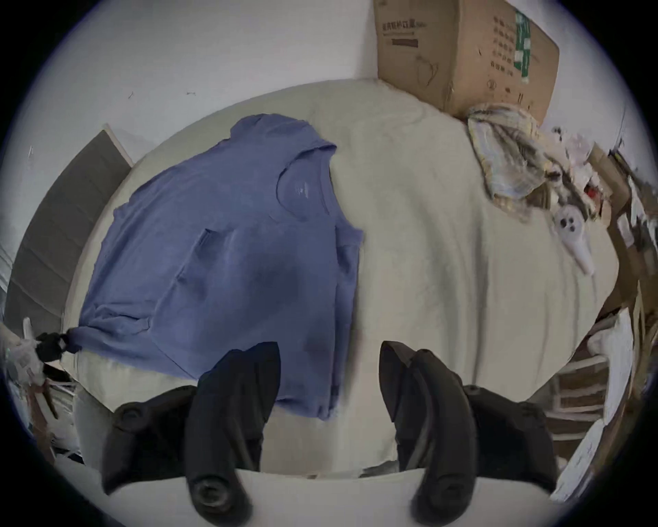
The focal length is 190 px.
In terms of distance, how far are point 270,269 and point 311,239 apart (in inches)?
2.27

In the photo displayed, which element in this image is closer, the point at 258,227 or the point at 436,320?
the point at 436,320

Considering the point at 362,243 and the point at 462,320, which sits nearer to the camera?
the point at 462,320

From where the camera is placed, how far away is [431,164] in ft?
0.823

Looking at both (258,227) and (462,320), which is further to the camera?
(258,227)

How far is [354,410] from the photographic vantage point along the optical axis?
0.124 meters

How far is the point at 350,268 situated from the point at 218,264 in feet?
0.557

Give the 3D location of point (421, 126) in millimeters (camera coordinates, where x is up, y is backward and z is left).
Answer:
(294, -319, -198)

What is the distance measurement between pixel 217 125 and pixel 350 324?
75.7cm

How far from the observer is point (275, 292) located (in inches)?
8.02

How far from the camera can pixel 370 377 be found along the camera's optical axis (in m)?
0.136

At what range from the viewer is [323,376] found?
139 mm

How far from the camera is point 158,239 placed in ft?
0.791

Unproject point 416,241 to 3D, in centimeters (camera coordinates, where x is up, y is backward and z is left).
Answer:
(2.4, -18.9, -9.1)

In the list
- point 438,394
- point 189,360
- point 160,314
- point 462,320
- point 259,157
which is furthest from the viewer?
point 259,157

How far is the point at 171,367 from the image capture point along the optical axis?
0.557ft

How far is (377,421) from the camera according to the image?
0.386 feet

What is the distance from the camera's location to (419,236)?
7.54 inches

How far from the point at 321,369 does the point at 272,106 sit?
0.712m

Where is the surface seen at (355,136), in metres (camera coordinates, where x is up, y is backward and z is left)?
(0.232, -0.304, -0.049)

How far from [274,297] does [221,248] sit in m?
0.112

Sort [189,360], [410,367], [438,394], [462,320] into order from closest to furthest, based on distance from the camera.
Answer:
[438,394], [410,367], [462,320], [189,360]

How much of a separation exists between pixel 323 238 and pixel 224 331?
15.0 cm
